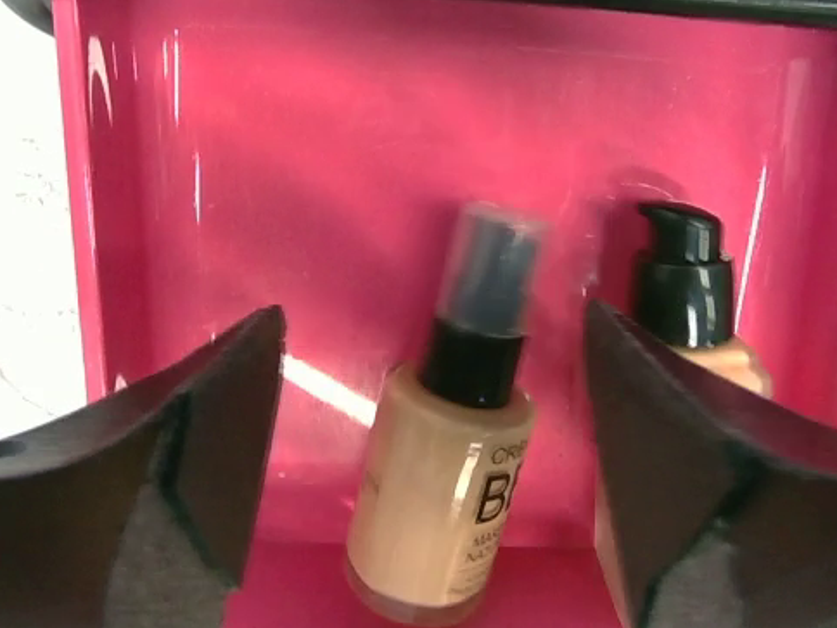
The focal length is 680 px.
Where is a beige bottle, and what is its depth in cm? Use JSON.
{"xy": [452, 426], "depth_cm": 14.8}
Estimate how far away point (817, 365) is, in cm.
15.8
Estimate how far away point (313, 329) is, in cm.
17.4
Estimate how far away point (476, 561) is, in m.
0.158
